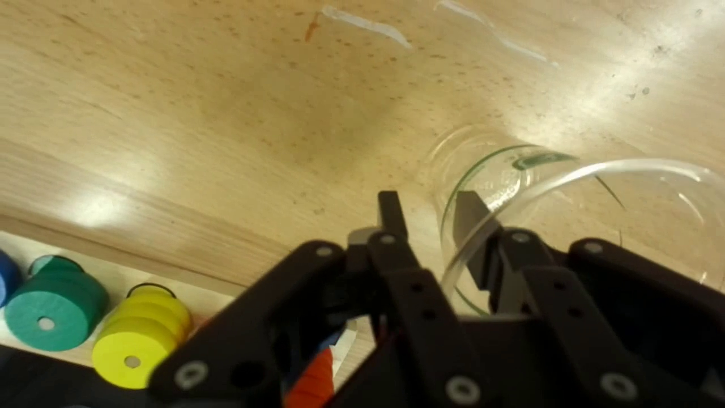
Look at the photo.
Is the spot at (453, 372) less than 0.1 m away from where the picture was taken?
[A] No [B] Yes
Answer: B
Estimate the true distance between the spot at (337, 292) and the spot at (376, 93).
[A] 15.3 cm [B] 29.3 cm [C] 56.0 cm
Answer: A
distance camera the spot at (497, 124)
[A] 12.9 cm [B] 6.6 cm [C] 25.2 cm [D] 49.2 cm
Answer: C
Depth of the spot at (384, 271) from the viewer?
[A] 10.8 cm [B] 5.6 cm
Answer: A
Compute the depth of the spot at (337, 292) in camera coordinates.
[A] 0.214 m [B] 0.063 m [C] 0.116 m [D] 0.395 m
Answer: C
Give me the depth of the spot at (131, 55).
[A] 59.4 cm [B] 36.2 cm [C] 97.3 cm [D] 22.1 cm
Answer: D
